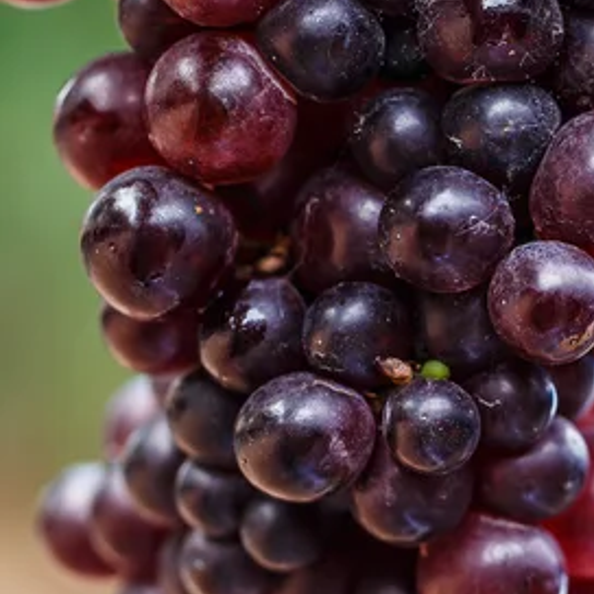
[request] Please give distance of point (x=162, y=485) from the purple grape seen at (x=156, y=243). Give it in cm.
[reply] 4.9 centimetres
[request] If you stretched a string from point (x=544, y=232) straight to point (x=378, y=577), how long would it be in cm?
[reply] 5.3 centimetres
[request] Quick one: depth of the purple grape seen at (x=156, y=243) in cm?
[reply] 23.7 centimetres
[request] Along the viewing direction, how far away is point (x=544, y=232) in cm?
[reply] 23.3 centimetres
[request] Along the viewing direction, how far away is point (x=378, y=577) in cm?
[reply] 25.9 centimetres
